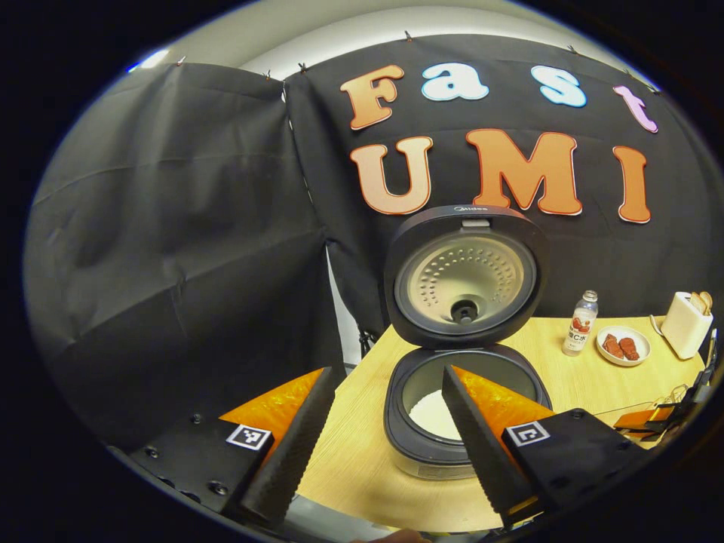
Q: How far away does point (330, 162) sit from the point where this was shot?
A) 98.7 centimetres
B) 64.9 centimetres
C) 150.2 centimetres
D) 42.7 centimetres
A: A
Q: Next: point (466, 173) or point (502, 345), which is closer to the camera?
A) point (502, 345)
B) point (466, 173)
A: A
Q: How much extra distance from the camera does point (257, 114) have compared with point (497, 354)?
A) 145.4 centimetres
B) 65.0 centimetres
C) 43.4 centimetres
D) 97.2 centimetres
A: C
